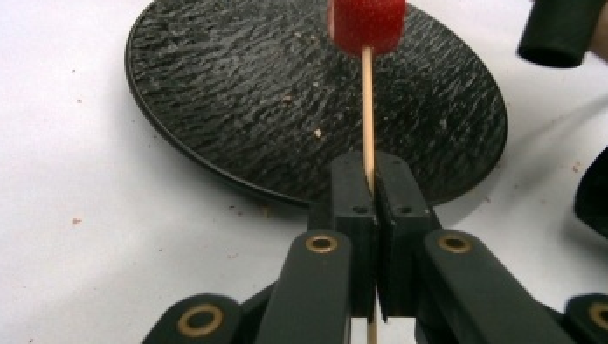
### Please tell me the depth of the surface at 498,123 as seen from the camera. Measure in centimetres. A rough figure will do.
20 centimetres

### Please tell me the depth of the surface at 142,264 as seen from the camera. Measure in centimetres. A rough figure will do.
14 centimetres

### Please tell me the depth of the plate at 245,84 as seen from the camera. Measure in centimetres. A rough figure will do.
20 centimetres

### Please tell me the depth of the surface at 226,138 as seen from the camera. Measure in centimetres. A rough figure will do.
17 centimetres

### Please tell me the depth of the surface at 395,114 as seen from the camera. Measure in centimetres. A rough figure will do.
21 centimetres

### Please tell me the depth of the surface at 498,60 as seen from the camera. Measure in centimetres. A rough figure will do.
29 centimetres

